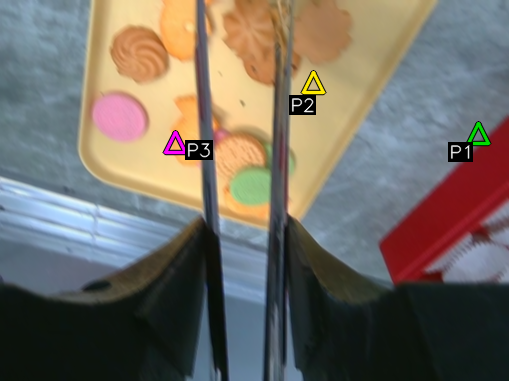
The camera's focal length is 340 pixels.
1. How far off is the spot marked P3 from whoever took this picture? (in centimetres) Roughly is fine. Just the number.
28
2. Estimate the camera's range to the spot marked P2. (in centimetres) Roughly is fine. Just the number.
27
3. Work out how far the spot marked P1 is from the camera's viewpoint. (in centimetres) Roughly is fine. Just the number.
30
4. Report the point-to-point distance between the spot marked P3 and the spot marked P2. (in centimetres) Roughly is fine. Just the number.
12
